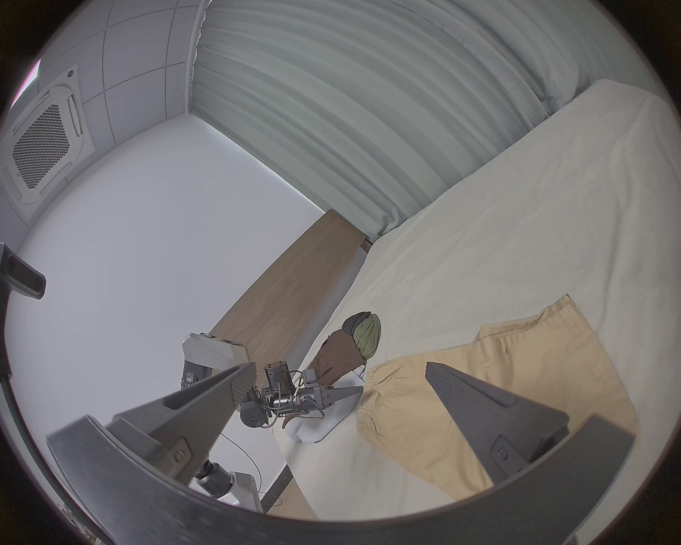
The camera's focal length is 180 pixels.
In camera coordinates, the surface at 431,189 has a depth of 103 centimetres.
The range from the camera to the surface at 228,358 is 32 centimetres.
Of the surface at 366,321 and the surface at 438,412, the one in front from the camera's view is the surface at 438,412.
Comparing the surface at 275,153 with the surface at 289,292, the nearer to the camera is the surface at 289,292.
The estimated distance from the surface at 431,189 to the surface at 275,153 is 122 centimetres.
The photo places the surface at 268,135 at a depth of 120 centimetres.
